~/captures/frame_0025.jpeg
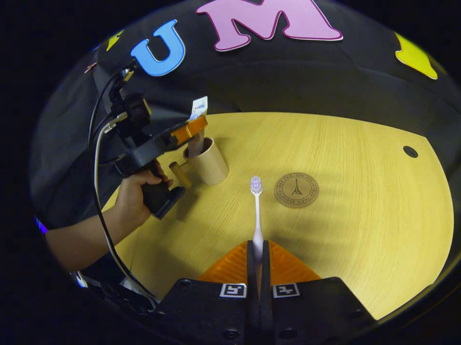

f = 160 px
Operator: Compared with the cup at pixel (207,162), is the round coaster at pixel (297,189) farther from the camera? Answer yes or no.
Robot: No
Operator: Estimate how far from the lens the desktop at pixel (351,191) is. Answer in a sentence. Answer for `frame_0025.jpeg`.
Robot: It's roughly 9.2 in from the lens.
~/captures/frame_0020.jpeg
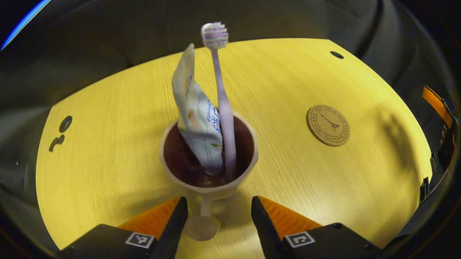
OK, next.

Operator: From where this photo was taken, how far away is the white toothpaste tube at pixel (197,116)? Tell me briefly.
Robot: 4.4 in or so.
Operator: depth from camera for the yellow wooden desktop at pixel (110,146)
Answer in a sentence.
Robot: I'd estimate 8.3 in.
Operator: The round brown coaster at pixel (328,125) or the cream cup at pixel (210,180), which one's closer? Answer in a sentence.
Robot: The cream cup is the nearer one.
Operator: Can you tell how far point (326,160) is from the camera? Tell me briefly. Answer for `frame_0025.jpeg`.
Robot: Depth: 12.4 in.
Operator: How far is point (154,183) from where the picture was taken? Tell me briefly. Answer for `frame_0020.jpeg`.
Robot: Depth: 7.3 in.
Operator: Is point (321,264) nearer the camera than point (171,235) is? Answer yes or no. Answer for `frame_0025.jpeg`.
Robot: Yes
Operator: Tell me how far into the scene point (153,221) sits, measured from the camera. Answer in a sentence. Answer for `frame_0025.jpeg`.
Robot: It's about 14.7 in away.
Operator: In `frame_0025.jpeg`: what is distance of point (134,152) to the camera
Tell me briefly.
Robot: Estimated at 6.3 in.
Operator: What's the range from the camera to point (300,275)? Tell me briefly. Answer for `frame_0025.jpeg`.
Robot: Close to 2.9 in.
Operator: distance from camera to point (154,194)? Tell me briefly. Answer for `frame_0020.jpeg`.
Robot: Maybe 7.0 in.
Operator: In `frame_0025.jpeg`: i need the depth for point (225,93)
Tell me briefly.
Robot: Roughly 21.2 in from the viewpoint.
